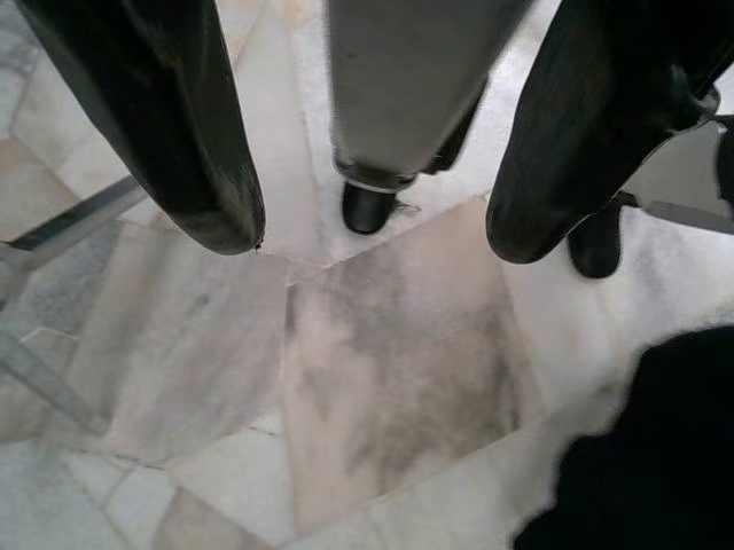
Measured from the camera, point x=83, y=287 is 60 cm away.
Relative to the camera, point x=314, y=95 sits at a depth of 60 cm.
Point x=517, y=344 appears at a camera distance of 62 cm.
The camera sees point x=296, y=303 at a depth of 61 cm.
From the lens, point x=32, y=316 is about 60 cm away.
Taking depth into account, point x=131, y=477 and point x=296, y=303 are 32 cm apart.
